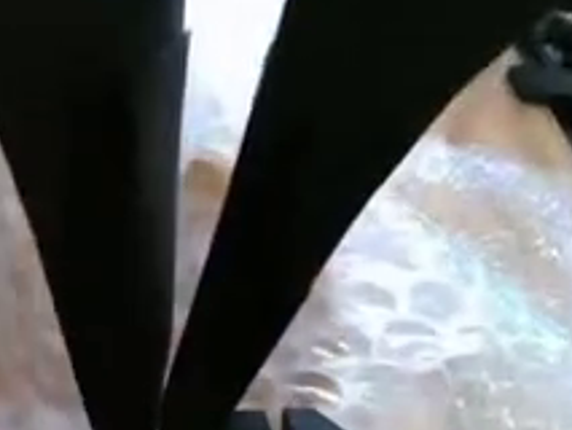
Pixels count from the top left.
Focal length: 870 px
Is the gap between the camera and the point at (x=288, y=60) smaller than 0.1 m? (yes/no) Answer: yes
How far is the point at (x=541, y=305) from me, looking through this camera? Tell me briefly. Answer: Along the camera's viewing axis, the point at (x=541, y=305) is 0.329 m out.
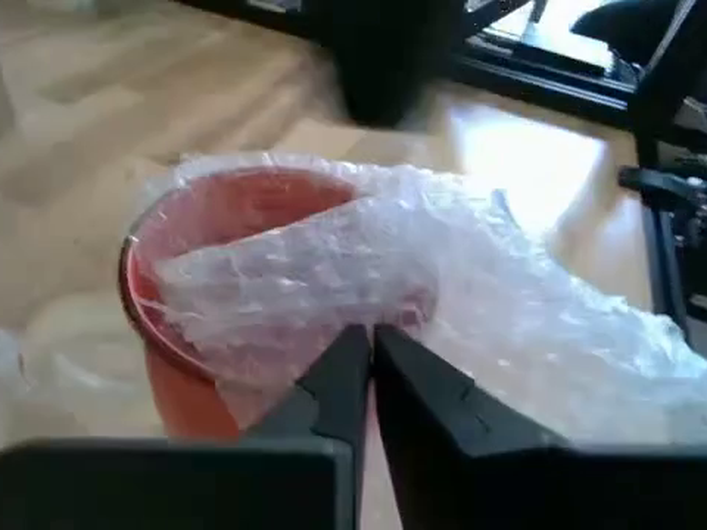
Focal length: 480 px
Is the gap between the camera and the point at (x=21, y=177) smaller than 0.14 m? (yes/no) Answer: no
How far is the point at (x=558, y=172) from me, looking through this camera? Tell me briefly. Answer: Along the camera's viewing axis, the point at (x=558, y=172) is 0.406 m out.
